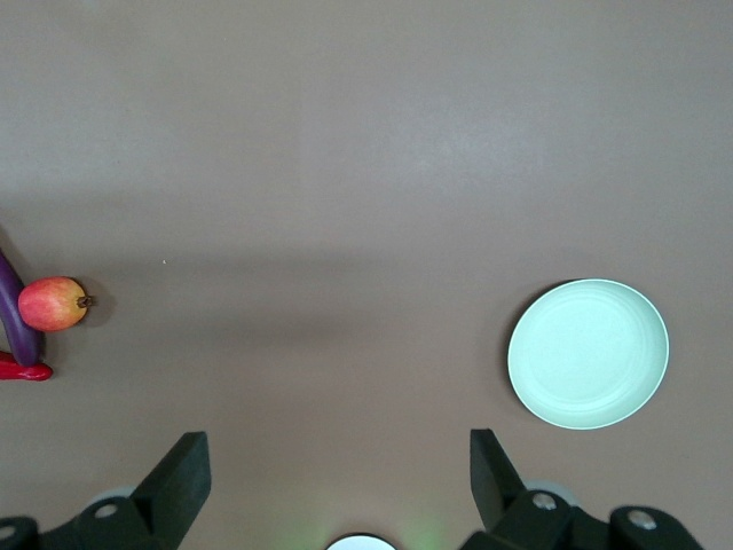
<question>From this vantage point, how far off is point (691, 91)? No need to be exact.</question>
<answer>23 inches</answer>
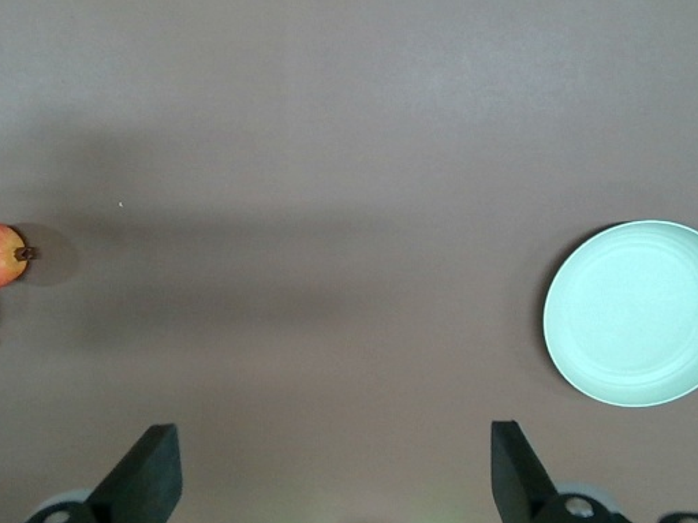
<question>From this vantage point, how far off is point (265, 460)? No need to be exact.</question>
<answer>28 inches</answer>
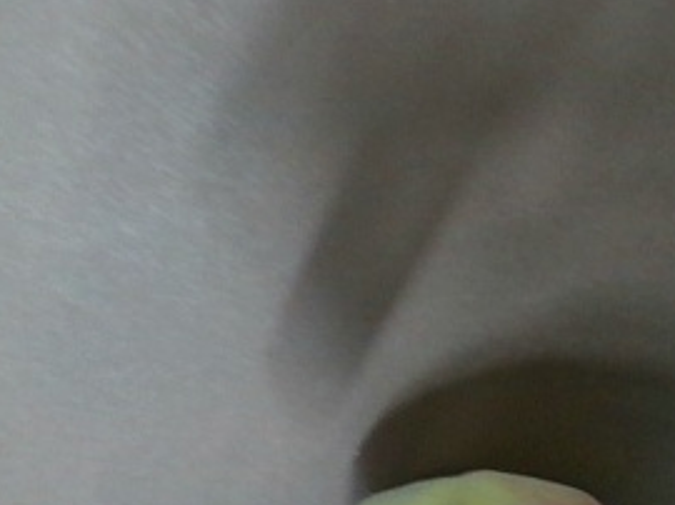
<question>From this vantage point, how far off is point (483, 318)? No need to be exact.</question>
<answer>6 inches</answer>
